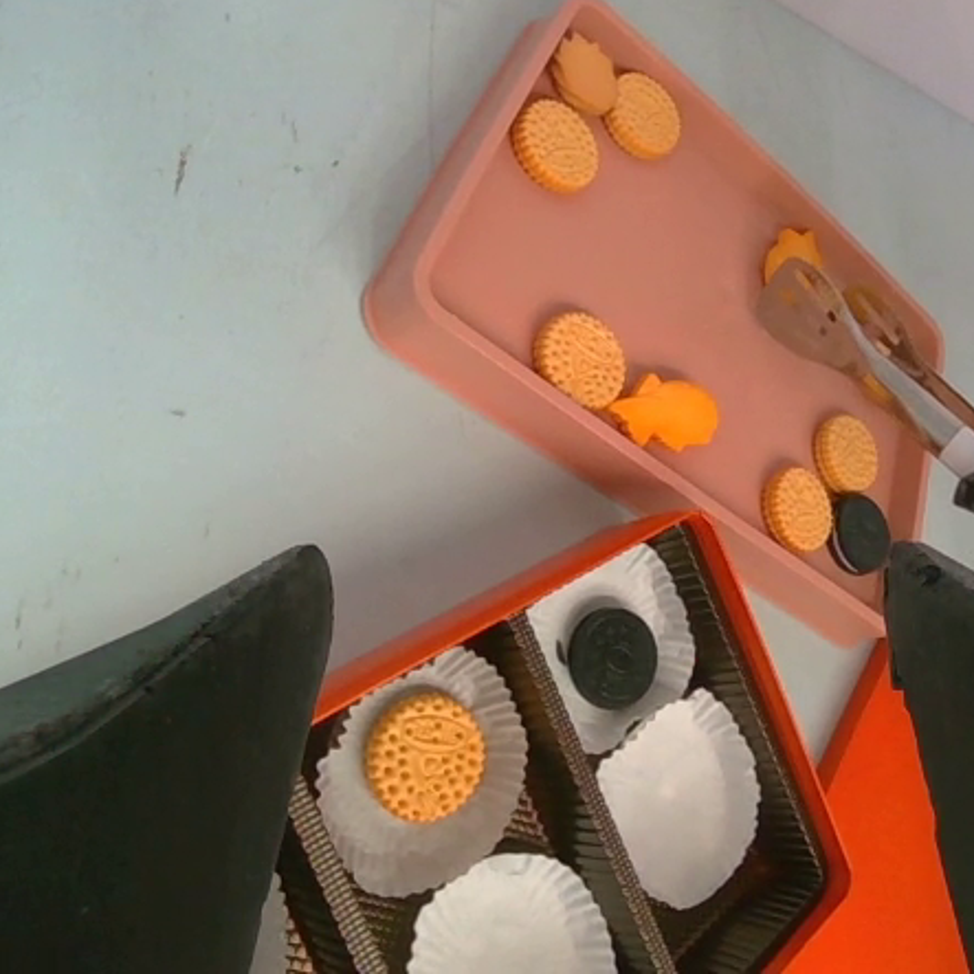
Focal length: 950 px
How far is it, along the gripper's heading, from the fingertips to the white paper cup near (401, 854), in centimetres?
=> 2.9 centimetres
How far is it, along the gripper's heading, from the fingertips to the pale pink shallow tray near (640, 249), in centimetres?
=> 32.2 centimetres
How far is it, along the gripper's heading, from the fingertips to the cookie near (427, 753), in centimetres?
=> 6.2 centimetres
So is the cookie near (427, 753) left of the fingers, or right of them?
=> left
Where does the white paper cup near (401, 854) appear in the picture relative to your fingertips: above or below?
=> below
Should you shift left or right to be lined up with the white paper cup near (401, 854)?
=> left
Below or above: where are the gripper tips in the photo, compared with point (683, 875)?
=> above
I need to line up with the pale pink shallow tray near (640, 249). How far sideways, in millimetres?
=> right: 16 millimetres
